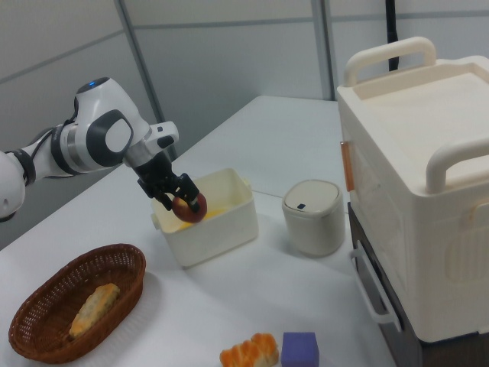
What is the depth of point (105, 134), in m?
0.82
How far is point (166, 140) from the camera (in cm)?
94.3
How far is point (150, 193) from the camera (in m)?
1.08
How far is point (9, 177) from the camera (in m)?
0.65
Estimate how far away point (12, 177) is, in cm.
65.5
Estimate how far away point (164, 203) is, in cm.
108.6
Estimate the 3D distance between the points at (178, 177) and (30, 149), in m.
0.29
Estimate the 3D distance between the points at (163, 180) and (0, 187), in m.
0.40
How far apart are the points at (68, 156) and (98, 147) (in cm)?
6.7
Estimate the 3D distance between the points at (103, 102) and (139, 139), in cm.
10.6
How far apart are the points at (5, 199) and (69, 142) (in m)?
0.21
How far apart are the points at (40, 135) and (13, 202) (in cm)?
26.3
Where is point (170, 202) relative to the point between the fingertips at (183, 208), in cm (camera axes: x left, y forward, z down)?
3.5, 2.0, -1.2
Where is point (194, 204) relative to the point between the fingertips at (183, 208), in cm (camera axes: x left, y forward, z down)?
-3.0, -4.8, -1.1
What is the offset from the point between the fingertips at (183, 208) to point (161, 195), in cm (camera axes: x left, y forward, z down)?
5.2, 0.0, -3.0
